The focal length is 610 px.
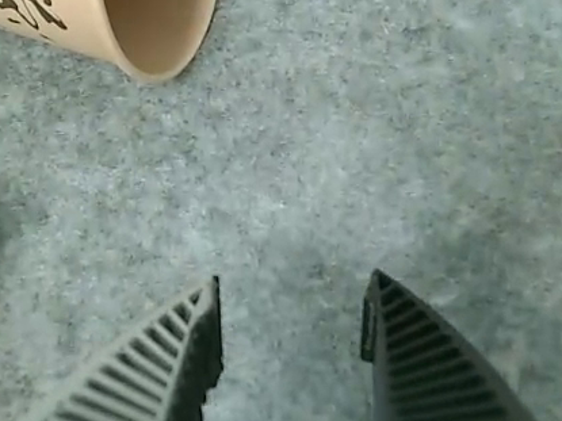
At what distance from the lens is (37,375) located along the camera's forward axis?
0.173 metres

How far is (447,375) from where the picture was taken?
97 millimetres

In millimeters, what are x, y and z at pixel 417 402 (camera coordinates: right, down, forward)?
(20, 28, 92)

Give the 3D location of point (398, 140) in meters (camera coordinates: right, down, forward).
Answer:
(0.036, -0.022, 0.187)

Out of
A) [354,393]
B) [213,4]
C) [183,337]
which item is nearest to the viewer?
[183,337]

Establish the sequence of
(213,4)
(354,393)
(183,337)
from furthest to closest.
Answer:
(213,4) → (354,393) → (183,337)

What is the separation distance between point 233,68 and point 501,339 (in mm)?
115

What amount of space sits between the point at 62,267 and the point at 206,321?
81mm

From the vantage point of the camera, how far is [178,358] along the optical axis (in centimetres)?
10.4

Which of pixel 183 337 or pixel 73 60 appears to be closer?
pixel 183 337

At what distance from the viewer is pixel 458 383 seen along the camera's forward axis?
0.094m

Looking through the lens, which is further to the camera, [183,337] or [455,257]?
[455,257]

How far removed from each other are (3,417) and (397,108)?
0.144 m

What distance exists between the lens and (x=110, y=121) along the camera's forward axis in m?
0.194

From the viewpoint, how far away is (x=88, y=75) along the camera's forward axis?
0.653ft

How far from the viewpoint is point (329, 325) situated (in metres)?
0.173

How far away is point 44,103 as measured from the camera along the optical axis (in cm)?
19.7

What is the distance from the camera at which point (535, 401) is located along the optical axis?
0.538 ft

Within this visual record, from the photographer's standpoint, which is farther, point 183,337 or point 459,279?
point 459,279

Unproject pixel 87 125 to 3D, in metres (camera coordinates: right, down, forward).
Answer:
(-0.061, -0.027, 0.194)

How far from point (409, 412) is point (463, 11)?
150 millimetres

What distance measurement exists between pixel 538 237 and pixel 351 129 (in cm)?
6.3

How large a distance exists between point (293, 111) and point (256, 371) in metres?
0.079
